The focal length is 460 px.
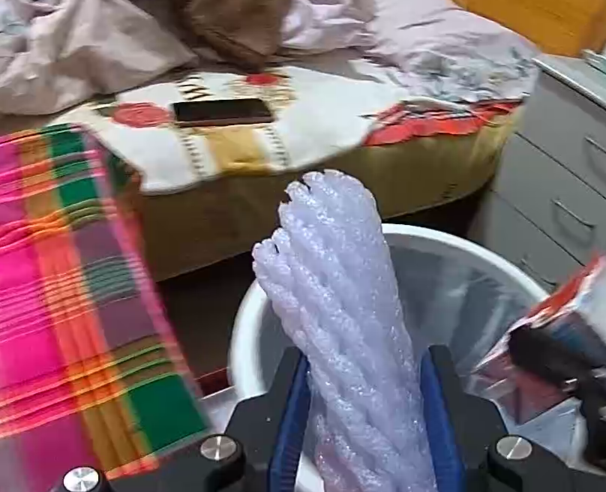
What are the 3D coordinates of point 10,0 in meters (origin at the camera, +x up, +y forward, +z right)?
(0.378, 0.547, -0.478)

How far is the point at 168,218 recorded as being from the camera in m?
0.588

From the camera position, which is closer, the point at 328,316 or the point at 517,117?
the point at 328,316

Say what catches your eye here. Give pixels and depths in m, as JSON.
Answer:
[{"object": "foam sleeve", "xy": [356, 363], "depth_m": 0.109}]

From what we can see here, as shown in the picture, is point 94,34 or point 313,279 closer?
point 313,279

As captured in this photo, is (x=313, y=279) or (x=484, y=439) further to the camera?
(x=313, y=279)

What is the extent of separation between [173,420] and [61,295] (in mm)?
110

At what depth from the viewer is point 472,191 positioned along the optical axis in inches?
34.62

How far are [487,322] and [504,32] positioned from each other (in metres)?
0.829

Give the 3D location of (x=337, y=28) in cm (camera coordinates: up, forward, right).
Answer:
(43.2, 84.4, 5.8)

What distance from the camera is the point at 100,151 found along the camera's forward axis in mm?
388

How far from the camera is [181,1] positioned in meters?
0.733

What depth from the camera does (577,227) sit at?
0.734 meters

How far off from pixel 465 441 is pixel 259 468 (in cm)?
4.0

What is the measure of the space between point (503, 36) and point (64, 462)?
3.520 feet

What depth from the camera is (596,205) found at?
0.689 m

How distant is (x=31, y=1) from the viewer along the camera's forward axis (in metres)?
0.589

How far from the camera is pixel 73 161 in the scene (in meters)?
0.359
